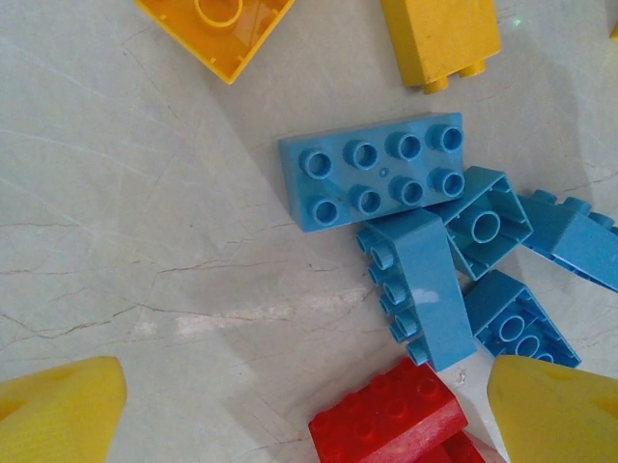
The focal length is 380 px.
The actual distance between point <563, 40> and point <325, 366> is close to 17.2 centimeters.
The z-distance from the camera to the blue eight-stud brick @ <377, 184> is 13.3 centimeters.
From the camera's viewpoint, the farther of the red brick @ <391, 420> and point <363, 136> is the red brick @ <391, 420>.
